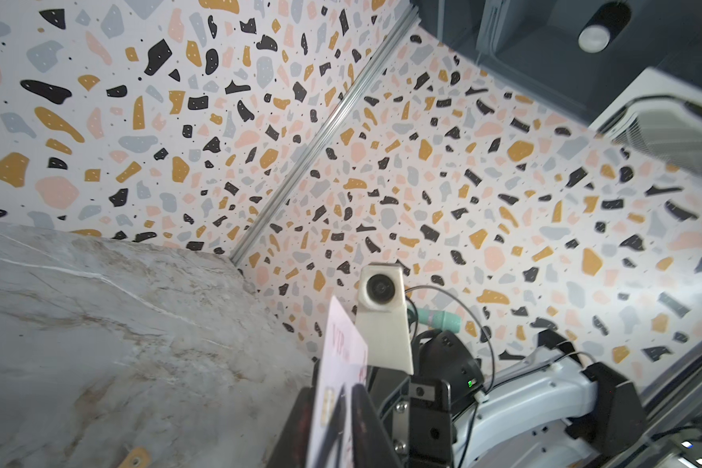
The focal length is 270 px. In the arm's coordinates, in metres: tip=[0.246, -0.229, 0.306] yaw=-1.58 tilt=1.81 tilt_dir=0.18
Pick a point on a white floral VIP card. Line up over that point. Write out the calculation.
White floral VIP card: pixel (343, 358)
Where the gripper would land: (329, 407)
Error right in the image ~ -0.007 m (measured in the arm's xy plane; from this camera angle, the point appears right of the landing spot)
Error up in the image ~ -0.002 m
Image right, in the arm's axes = (cos(yaw), sin(yaw)) = (cos(-1.58), sin(-1.58)) = (-0.009, -1.000)
Image up, in the arm's axes = (-sin(yaw), cos(yaw)) = (1.000, -0.009)
Move = error right * image right + error up * image up = -0.007 * (-0.009, -1.000) + (-0.002) * (1.000, -0.009) = (-0.002, 0.007) m
New position = tip + move = (0.246, -0.229) + (-0.002, 0.007) = (0.244, -0.222) m
Length of the move = sqrt((-0.002)**2 + 0.007**2) = 0.007 m
Lined up to begin with (within 0.02 m)? 0.007 < 0.02, so yes
